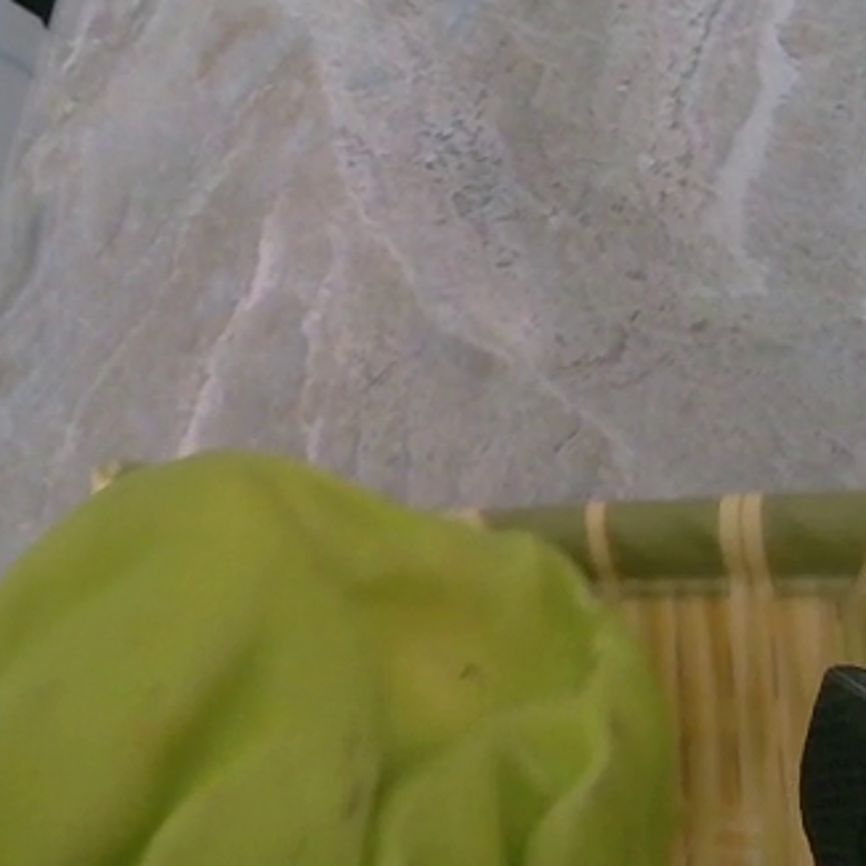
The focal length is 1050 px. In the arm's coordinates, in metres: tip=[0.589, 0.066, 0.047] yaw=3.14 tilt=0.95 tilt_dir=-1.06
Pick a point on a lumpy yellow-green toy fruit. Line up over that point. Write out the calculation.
Lumpy yellow-green toy fruit: pixel (293, 763)
Spot straight below the gripper: (356, 727)
Gap right in the picture ≈ 0.009 m, after correcting for the viewing angle (in raw pixels, the point is left of the landing spot)
Gap up in the picture ≈ -0.002 m
Picture right, in the arm's axes = (cos(yaw), sin(yaw)) = (cos(3.14), sin(3.14)) = (-1.000, 0.002)
Picture up, in the arm's axes = (-sin(yaw), cos(yaw)) = (-0.002, -1.000)
Move = gap right × picture right + gap up × picture up = 0.009 × (-1.000, 0.002) + (-0.002) × (-0.002, -1.000) = (-0.009, 0.002) m
Target = tip + move = (0.589, 0.066) + (-0.009, 0.002) = (0.580, 0.068) m
Distance to move = √((-0.009)² + 0.002²) = 0.009 m
Already lined up (within 0.02 m)? 0.009 < 0.02, so yes
